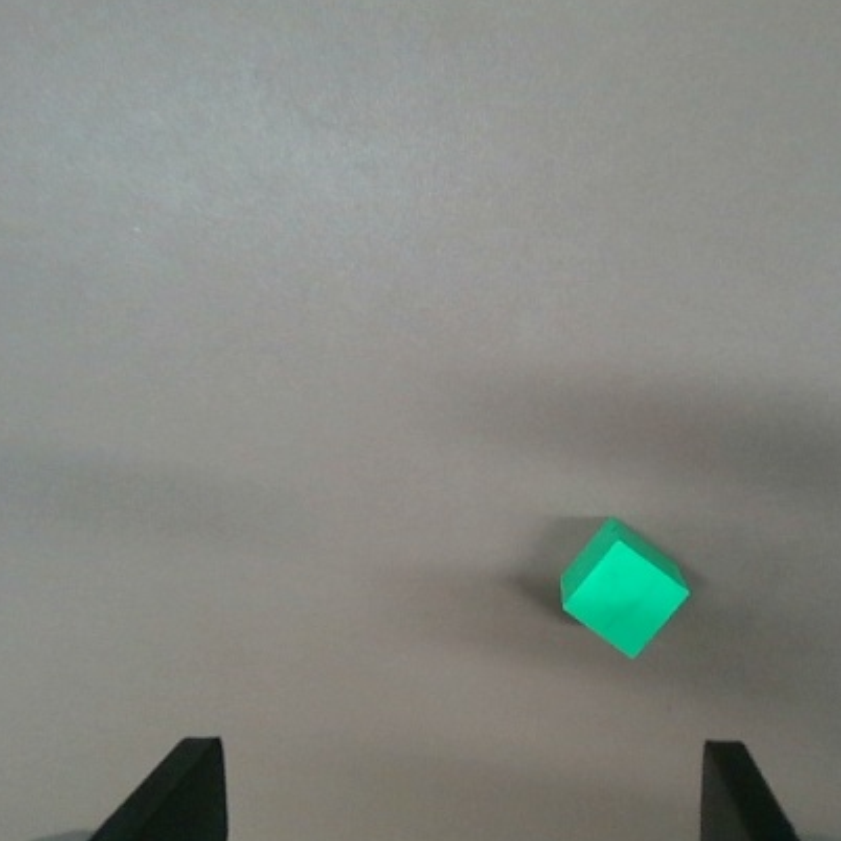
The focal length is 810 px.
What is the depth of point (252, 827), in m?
0.355
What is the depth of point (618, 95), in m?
0.286
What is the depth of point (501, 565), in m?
0.327
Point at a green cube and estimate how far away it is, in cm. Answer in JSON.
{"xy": [626, 584], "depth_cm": 29.4}
